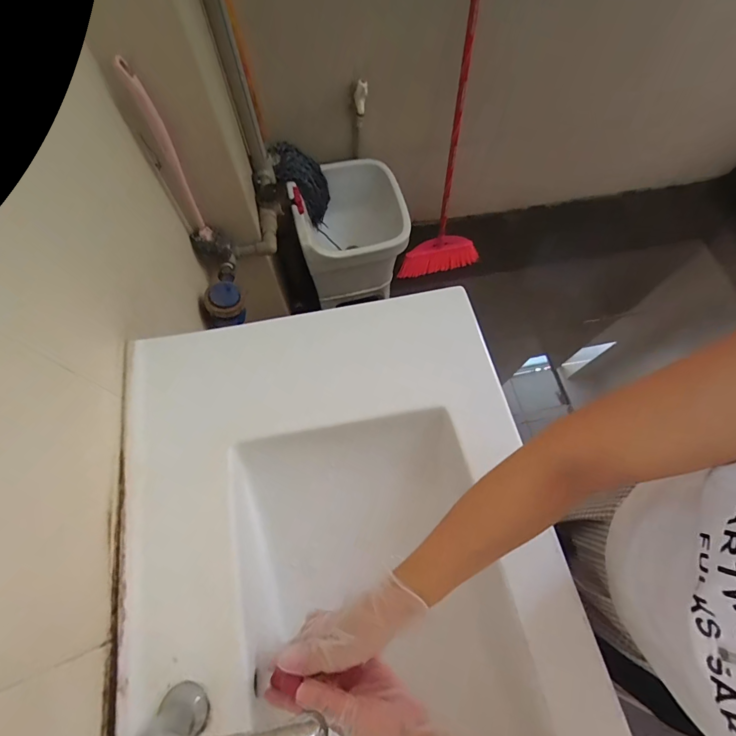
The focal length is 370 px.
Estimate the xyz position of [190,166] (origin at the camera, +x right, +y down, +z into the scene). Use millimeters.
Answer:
(-334, -379, 702)

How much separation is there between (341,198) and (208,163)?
632 millimetres

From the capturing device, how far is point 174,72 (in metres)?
0.57

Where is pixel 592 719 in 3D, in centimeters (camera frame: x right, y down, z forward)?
(22.2, 34.7, 36.8)

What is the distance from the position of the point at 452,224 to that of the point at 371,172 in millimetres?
447

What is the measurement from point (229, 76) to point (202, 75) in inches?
6.88

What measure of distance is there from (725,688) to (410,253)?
1381mm

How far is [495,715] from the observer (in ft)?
1.25

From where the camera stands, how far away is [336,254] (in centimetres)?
104.7

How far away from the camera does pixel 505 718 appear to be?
1.247 ft

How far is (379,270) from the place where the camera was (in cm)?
118.2

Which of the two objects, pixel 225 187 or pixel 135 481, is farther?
pixel 225 187

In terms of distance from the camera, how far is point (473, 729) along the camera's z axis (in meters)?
0.38

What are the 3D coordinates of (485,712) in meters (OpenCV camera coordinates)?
(0.121, 0.355, 0.385)

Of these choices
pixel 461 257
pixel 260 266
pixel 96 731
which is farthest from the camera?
pixel 461 257

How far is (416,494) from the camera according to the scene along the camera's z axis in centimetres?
49.3

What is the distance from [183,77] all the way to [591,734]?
97.6 centimetres

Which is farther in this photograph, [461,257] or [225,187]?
[461,257]

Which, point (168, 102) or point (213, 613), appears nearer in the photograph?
point (213, 613)

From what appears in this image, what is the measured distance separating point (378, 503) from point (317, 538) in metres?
0.09

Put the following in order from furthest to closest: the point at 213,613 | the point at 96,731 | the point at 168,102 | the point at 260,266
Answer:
1. the point at 260,266
2. the point at 168,102
3. the point at 213,613
4. the point at 96,731

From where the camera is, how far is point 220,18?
0.66 metres

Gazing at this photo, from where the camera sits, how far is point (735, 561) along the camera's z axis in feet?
0.64
